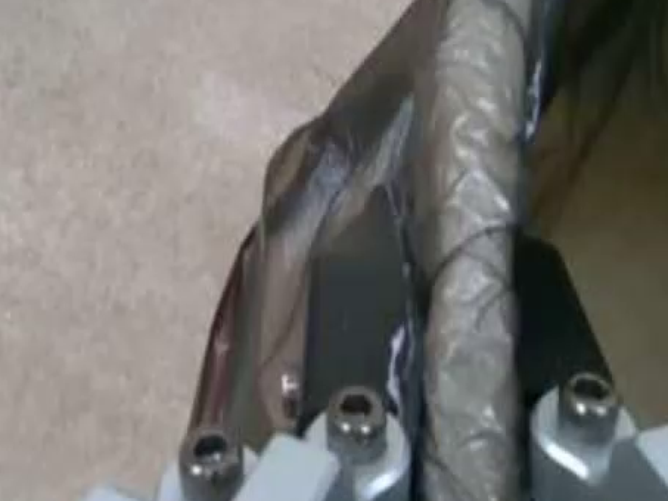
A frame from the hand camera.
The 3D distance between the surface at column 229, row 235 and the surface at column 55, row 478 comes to 183 mm.
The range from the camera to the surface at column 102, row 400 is 469 mm.
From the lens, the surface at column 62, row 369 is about 468 mm away.
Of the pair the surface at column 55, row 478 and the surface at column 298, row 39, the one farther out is the surface at column 298, row 39.
